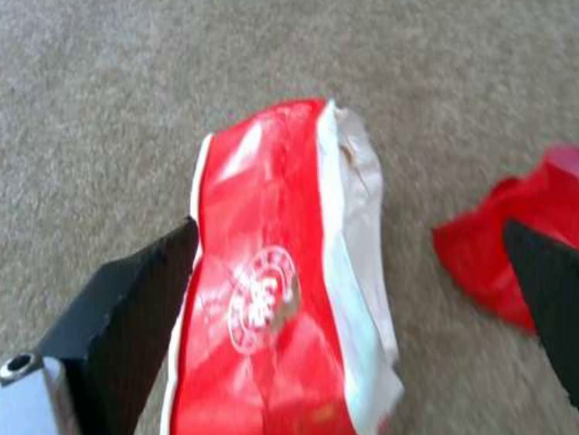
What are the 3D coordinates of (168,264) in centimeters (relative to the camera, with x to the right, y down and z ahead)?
(-3.3, 1.0, 10.6)

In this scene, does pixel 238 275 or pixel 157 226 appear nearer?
pixel 238 275

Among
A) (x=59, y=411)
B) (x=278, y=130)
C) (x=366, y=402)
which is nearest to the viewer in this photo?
(x=59, y=411)

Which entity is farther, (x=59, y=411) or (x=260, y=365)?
(x=260, y=365)

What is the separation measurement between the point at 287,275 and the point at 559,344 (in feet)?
0.306

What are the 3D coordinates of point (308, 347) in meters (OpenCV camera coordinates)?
(0.007, 0.036, 0.139)

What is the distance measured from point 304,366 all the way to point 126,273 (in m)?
0.070

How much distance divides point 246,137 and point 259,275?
5.8 cm

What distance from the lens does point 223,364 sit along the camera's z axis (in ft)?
0.486

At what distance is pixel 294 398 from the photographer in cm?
13.4

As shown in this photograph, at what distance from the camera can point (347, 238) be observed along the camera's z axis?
0.145 metres

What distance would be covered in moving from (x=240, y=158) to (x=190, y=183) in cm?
7.6

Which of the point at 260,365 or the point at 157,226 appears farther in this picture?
the point at 157,226

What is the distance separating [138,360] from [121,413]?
0.010 metres

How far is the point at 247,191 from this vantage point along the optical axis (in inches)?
6.86

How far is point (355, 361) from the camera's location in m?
0.131

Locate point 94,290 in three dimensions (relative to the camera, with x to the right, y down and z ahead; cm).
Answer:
(-4.3, 1.2, 8.7)

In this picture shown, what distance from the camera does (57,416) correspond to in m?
0.065

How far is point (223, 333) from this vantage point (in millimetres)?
154

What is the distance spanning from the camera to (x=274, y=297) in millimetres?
150

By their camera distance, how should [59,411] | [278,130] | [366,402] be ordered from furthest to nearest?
[278,130] > [366,402] > [59,411]

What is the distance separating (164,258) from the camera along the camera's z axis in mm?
104

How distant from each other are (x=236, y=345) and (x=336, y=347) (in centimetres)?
4.1
